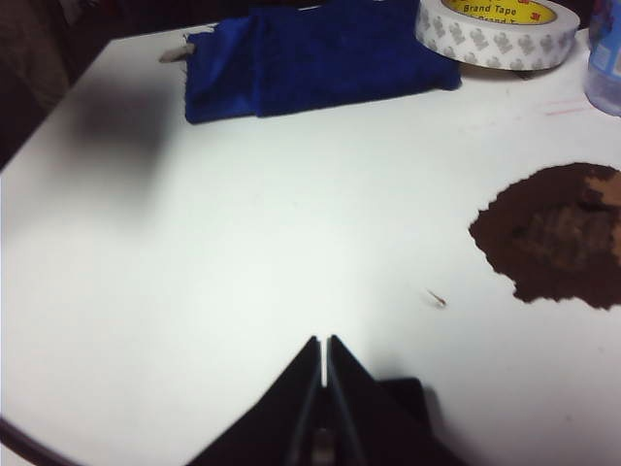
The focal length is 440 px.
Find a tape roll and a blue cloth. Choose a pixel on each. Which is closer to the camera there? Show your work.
Tape roll: pixel (495, 34), depth ≈ 29.5 cm
Blue cloth: pixel (310, 53), depth ≈ 35.0 cm
Comparison: 29.5 < 35.0
Closer to the camera: tape roll
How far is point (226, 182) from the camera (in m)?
0.272
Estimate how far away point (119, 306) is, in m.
0.209
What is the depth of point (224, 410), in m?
0.167
